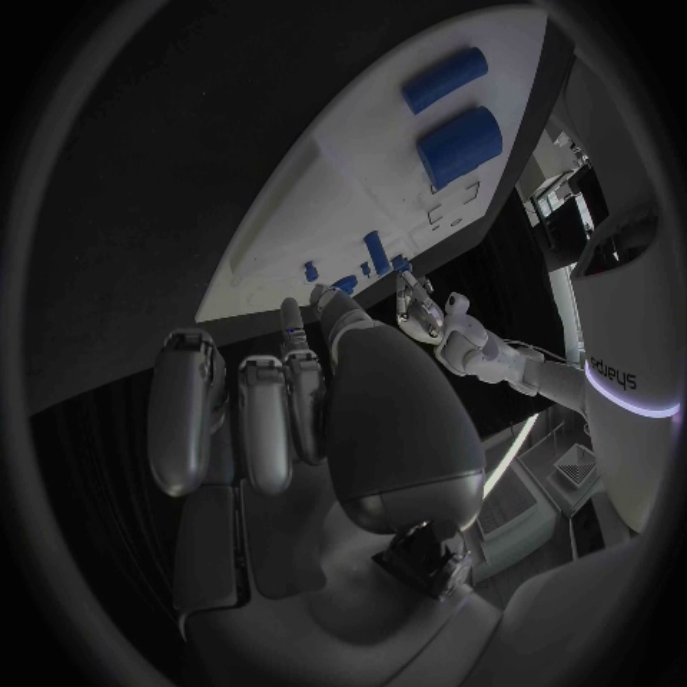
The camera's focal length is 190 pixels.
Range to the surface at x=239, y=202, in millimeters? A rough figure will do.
It's roughly 110 millimeters from the lens.
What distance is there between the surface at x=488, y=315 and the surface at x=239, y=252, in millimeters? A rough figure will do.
approx 1677 millimeters
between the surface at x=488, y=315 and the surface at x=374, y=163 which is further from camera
The surface at x=488, y=315 sits farther back.
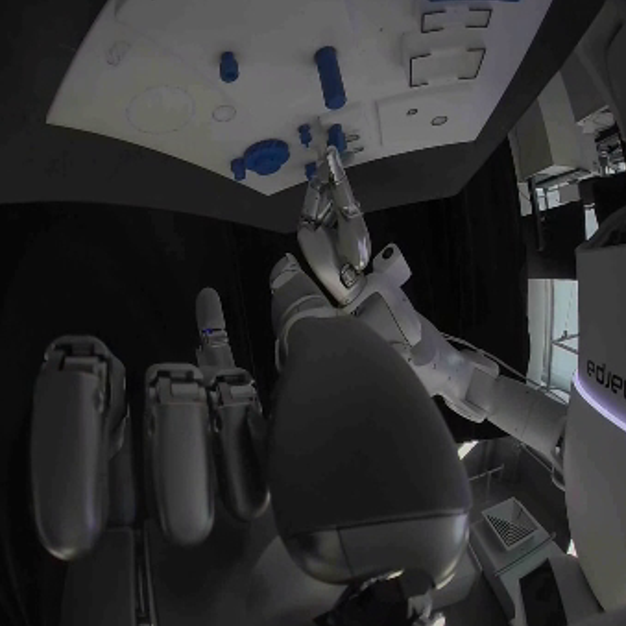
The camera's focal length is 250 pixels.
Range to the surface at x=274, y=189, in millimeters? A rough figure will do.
It's roughly 451 millimeters from the lens.
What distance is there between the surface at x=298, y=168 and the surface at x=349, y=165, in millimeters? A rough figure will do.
approx 89 millimeters
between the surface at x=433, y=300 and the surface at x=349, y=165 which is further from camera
The surface at x=433, y=300 sits farther back.
